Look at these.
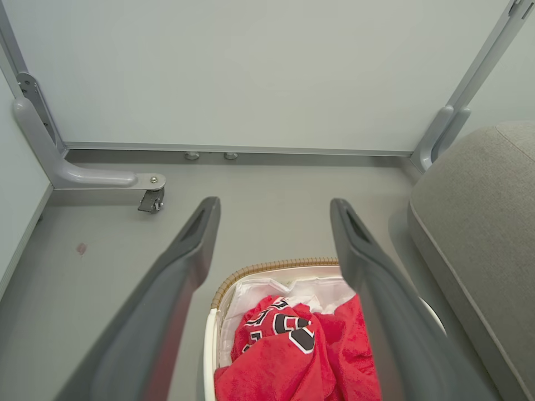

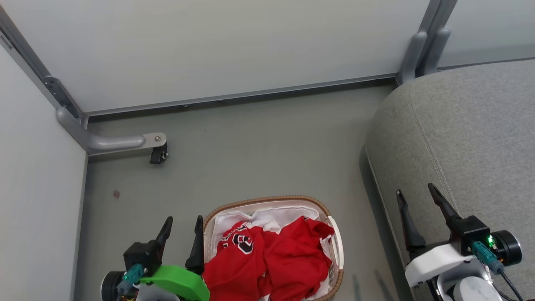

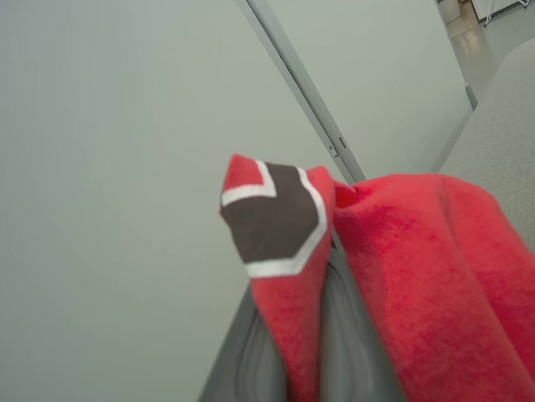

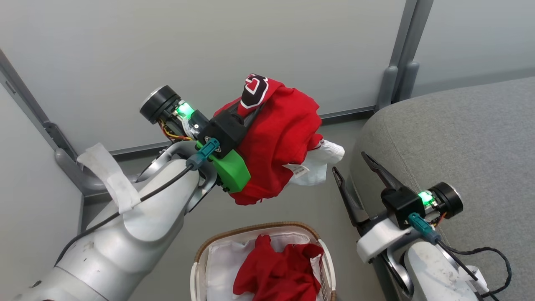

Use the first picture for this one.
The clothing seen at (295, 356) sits 29.1 cm from the camera.
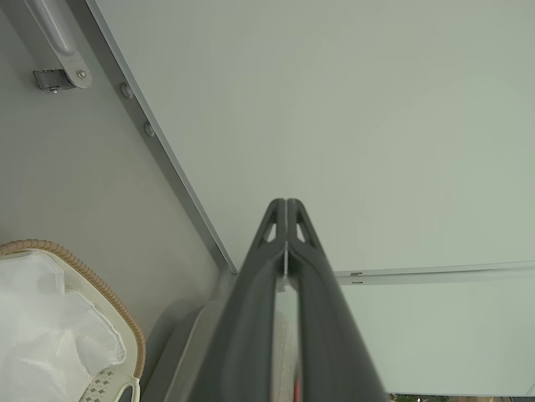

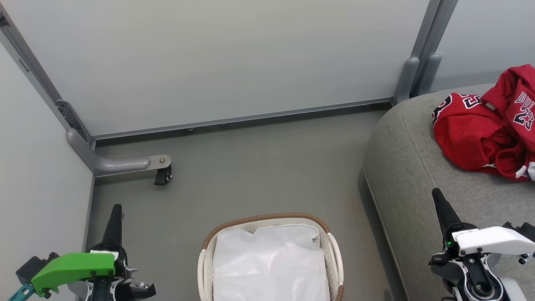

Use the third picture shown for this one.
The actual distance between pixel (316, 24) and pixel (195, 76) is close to 40.3 cm.
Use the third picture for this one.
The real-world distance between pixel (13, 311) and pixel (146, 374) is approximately 22.5 cm.
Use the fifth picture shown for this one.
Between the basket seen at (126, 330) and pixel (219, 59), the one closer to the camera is the basket seen at (126, 330).
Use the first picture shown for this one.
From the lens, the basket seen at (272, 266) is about 40.5 cm away.
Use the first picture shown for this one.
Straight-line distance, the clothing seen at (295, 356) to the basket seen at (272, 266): 13.5 cm.
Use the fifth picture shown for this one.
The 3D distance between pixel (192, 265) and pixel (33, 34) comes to 66.4 cm.
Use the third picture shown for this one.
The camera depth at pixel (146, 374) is 49.4 cm.
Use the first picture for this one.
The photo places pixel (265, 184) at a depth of 73.5 cm.
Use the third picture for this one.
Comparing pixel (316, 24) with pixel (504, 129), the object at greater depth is pixel (316, 24).
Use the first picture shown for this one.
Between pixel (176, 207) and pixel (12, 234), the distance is 29.7 cm.
